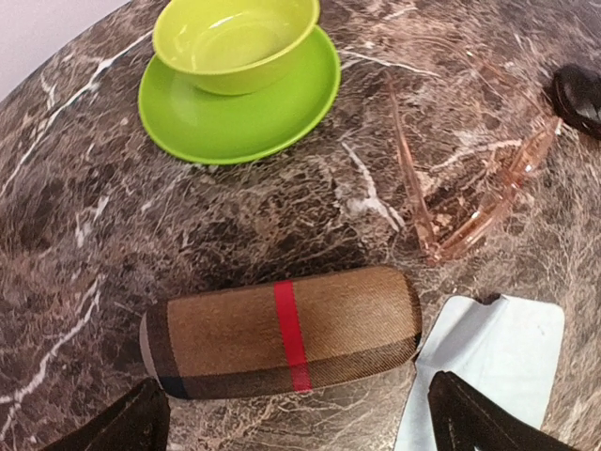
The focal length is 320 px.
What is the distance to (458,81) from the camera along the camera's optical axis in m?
0.223

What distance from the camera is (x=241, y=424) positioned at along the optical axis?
0.578 feet

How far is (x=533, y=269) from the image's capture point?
186 mm

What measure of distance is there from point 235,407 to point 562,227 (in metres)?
0.272

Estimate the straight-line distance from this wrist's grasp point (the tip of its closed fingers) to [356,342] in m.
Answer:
0.066

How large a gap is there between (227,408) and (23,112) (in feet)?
1.159

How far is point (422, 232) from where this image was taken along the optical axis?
0.197 metres

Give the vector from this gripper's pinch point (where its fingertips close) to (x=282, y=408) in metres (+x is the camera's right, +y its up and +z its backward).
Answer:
(-0.009, -0.058, -0.085)

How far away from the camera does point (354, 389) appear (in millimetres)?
178

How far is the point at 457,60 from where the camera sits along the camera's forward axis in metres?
0.228

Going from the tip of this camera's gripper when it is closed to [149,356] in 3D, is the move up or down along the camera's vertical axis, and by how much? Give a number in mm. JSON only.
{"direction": "down", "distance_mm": 19}

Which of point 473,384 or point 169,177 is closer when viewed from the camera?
point 473,384

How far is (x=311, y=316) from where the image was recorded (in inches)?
6.00

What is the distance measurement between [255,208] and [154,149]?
9.3 centimetres

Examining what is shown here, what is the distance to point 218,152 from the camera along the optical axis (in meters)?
0.205

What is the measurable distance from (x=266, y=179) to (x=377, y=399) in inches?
6.25

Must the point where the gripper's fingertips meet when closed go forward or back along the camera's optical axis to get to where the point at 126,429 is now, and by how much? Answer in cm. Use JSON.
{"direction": "back", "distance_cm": 2.4}

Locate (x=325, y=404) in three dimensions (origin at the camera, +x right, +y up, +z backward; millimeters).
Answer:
(20, -109, -177)

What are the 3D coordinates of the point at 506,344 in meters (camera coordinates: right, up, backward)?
(0.145, -0.080, -0.175)

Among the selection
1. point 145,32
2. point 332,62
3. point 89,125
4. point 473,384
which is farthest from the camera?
point 145,32

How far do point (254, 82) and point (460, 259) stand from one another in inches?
6.94

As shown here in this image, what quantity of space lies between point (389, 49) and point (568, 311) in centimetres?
25.4

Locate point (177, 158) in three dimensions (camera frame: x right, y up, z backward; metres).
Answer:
(-0.082, 0.049, -0.219)

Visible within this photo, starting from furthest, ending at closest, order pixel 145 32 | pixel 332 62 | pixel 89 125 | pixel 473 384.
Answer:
pixel 145 32
pixel 89 125
pixel 332 62
pixel 473 384

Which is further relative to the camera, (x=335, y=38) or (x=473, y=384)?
(x=335, y=38)

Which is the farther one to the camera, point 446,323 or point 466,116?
point 466,116

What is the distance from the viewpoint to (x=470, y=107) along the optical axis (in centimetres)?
21.7
